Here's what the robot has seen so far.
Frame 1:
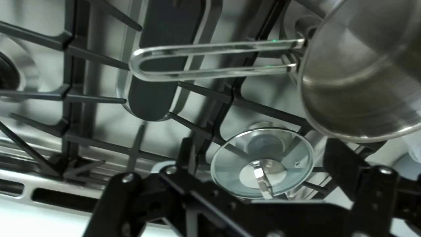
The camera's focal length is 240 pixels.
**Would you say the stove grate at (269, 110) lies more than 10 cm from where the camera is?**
yep

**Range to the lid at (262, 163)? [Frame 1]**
The lid at (262, 163) is at a depth of 40.4 cm.

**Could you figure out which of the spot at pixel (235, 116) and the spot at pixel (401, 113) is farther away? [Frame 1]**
When the spot at pixel (235, 116) and the spot at pixel (401, 113) are compared by camera distance, the farther is the spot at pixel (235, 116).

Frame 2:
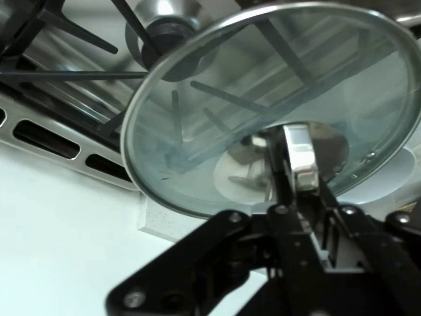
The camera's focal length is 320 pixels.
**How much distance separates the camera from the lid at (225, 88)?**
The lid at (225, 88) appears at a camera distance of 15.5 cm.

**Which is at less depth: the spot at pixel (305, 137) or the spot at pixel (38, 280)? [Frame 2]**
Between the spot at pixel (305, 137) and the spot at pixel (38, 280), the one closer to the camera is the spot at pixel (305, 137).

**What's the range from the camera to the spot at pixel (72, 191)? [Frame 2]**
The distance between the camera and the spot at pixel (72, 191) comes out to 47.5 cm.

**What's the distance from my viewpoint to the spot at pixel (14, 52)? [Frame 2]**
In camera coordinates, the spot at pixel (14, 52) has a depth of 36.5 cm.

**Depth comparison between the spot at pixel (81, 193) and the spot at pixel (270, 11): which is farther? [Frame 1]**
Looking at the spot at pixel (81, 193) and the spot at pixel (270, 11), the one further back is the spot at pixel (81, 193).

